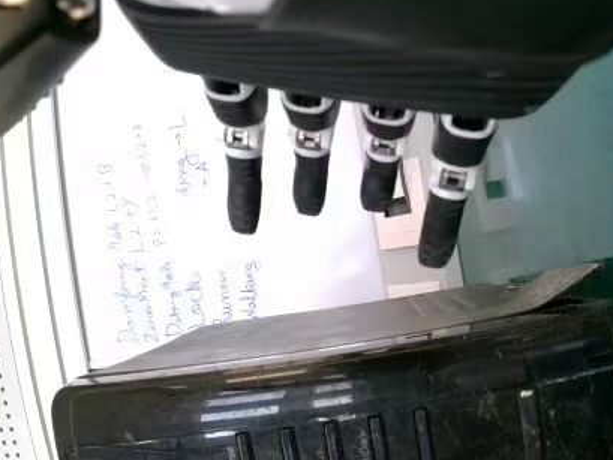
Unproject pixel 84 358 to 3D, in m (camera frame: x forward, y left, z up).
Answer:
(0.771, 0.332, -0.193)

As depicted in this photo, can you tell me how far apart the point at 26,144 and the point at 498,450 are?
834mm

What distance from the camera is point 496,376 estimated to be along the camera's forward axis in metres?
0.211

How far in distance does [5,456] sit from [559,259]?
82.4cm

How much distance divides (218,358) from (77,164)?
0.656m

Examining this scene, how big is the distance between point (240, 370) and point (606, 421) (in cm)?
15.7

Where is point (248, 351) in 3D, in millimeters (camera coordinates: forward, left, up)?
(270, 29, -61)

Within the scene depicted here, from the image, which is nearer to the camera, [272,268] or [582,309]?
[582,309]

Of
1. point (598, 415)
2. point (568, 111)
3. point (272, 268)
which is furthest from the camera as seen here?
point (272, 268)

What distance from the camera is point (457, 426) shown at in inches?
8.26

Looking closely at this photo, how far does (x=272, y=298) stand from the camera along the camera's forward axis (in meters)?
0.791

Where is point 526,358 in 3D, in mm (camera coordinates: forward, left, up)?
(211, -90, -54)

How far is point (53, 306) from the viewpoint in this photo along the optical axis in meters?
0.779

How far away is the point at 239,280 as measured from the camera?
0.794 meters

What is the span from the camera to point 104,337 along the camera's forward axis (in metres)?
0.785

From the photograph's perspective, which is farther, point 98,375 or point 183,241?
point 183,241

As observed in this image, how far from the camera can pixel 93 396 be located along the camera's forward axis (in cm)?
22.9

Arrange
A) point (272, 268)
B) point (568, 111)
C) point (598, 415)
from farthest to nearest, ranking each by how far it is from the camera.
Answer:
1. point (272, 268)
2. point (568, 111)
3. point (598, 415)

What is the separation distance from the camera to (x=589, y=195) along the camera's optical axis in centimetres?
26.8

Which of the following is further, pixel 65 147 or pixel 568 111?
pixel 65 147

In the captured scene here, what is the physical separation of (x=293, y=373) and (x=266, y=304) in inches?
22.42

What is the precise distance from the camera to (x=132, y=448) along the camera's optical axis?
0.729ft

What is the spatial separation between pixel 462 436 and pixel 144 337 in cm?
65.5
